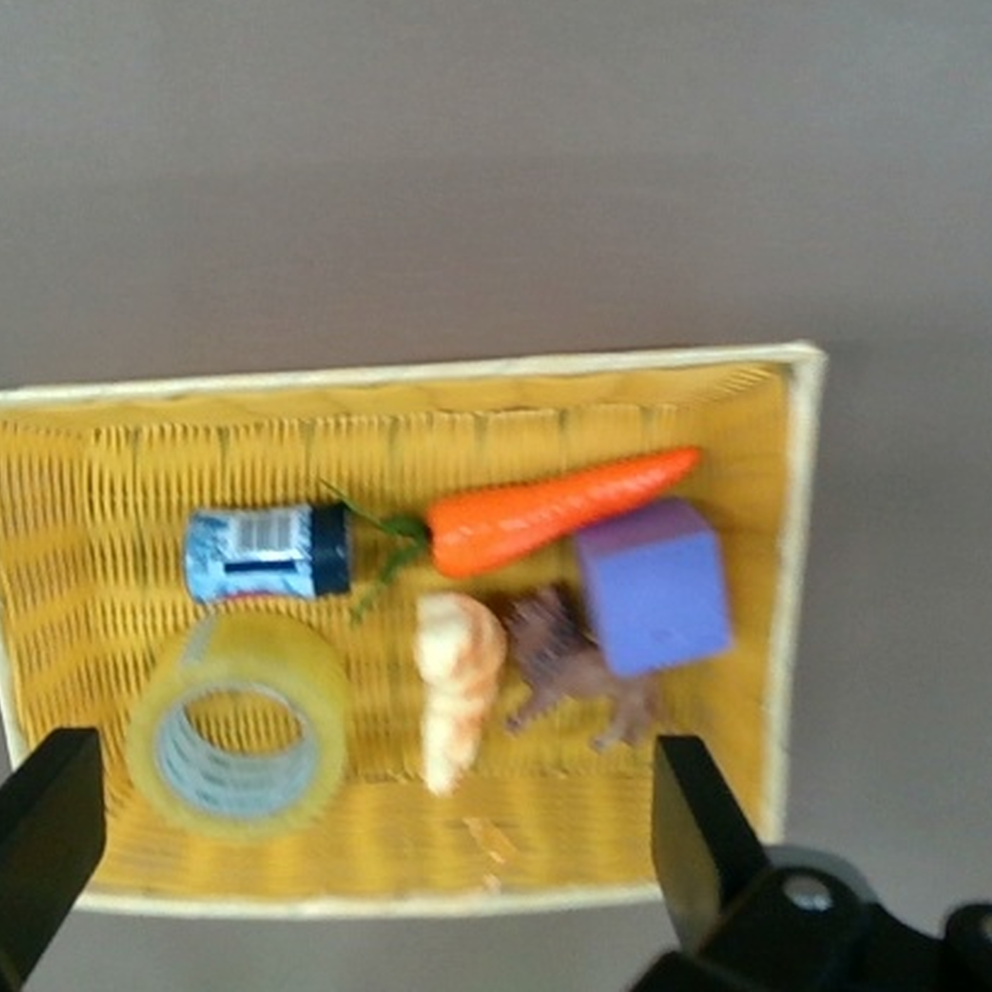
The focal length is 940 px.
Input: Which is smaller in real life, the purple block at (654, 591) or the tape at (209, 787)?
Output: The purple block.
Input: How must the small bottle at (289, 550) translate in the camera frame (left/right, up/down, forward/back) to arrive where the purple block at (654, 591) is? Report lengths in inches.
Output: Right 6.8 inches; down 0.7 inches; back 0.3 inches.
Input: Is the small bottle at (289, 550) slimmer than 0.86 inches?
Output: No.
Input: Taking the yellow basket at (81, 482) as the fixed target, in which direction, right or left, must the purple block at (654, 591) travel within the frame?
Output: Left.
Input: The purple block at (654, 591) stays where it is. Does the tape at (209, 787) need to be moved left or right to reach it?
Output: Right.
Input: Down or up in the picture: which way must the tape at (209, 787) go to end up at the yellow basket at (81, 482)?
Output: Up.
